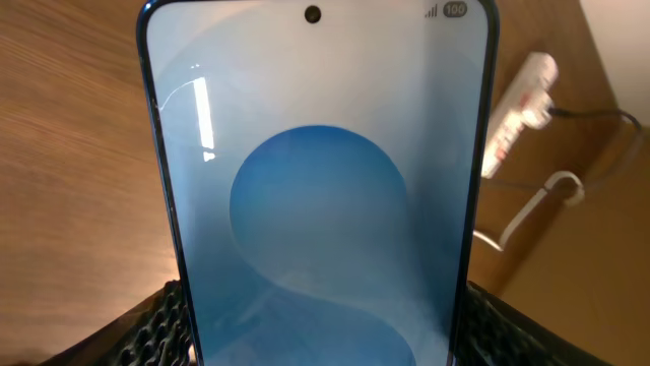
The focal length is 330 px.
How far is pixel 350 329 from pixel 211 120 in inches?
2.53

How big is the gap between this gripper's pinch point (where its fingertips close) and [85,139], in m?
0.282

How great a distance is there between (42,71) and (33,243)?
0.152m

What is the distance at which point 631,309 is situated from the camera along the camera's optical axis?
679 millimetres

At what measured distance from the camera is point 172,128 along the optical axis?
73 mm

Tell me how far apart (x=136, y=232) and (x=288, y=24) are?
331 millimetres

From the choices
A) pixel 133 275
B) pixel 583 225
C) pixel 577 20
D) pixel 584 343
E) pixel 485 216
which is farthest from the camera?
pixel 583 225

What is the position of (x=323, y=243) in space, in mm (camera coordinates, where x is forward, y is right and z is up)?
(83, -1, -15)

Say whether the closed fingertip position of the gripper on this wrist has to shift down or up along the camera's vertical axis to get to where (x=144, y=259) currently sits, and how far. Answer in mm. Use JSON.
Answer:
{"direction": "down", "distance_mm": 47}

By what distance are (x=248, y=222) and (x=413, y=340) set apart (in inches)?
2.17

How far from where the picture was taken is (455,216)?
0.263ft

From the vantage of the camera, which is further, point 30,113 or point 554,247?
point 554,247

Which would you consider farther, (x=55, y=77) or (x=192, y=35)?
(x=55, y=77)

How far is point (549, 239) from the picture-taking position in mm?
831

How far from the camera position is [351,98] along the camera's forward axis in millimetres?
73

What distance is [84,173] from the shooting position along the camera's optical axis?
0.288 meters

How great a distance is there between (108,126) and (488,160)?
1.699ft

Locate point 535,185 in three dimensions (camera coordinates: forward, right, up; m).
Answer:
(0.707, 0.454, -0.004)

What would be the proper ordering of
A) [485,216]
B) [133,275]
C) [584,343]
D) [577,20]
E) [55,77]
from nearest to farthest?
1. [55,77]
2. [133,275]
3. [577,20]
4. [485,216]
5. [584,343]

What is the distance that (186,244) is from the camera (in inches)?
3.17

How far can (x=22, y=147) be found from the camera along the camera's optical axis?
0.851 feet

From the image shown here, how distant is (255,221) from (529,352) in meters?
0.063

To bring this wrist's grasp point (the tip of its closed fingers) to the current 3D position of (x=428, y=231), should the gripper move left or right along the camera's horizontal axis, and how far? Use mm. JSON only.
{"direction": "right", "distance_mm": 26}

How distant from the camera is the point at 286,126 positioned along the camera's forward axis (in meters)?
0.074

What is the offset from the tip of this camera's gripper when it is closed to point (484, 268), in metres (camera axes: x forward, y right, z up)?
(0.661, 0.368, -0.163)

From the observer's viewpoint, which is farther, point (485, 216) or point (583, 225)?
point (583, 225)

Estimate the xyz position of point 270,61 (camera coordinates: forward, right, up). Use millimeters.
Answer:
(70, -12, 26)
